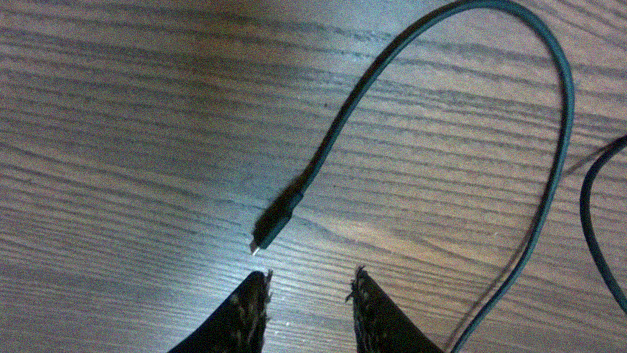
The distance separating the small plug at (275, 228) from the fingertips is 0.077 meters.
